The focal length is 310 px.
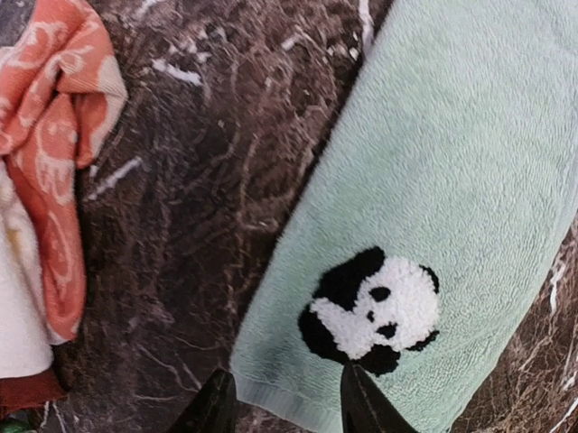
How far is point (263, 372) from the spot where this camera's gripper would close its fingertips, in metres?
0.057

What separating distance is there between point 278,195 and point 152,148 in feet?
0.256

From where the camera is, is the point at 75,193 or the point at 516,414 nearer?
the point at 516,414

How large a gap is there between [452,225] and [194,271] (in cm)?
12.7

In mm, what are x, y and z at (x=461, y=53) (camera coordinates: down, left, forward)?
(-78, -85, 116)

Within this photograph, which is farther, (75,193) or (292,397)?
(75,193)

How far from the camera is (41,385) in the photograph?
0.568 ft

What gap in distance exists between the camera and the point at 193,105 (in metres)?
0.154

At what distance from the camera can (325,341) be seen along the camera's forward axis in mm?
134

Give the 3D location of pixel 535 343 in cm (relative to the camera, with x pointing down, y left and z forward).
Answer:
(6.6, -13.4, 11.6)

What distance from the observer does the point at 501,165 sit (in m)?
0.112

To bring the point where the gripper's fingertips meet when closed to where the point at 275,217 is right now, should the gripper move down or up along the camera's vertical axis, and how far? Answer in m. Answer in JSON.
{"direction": "up", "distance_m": 0.054}

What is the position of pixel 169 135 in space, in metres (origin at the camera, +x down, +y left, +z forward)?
(-0.045, 0.061, 0.158)

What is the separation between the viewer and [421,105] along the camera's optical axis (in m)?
0.119

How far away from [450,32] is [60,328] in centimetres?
27.9

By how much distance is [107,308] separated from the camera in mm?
173

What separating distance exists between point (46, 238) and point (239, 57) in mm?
175

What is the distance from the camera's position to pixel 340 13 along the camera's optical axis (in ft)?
0.441

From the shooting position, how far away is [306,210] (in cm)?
13.5

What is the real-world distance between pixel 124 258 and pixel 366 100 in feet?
0.513

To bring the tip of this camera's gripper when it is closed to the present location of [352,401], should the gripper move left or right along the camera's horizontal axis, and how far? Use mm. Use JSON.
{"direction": "right", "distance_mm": 18}

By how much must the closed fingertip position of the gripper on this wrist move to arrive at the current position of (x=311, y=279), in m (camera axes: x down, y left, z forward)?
(-0.026, -0.011, 0.044)

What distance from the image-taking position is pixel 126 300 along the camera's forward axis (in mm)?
169

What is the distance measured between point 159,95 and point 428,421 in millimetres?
233

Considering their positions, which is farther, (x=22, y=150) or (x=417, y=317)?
(x=22, y=150)
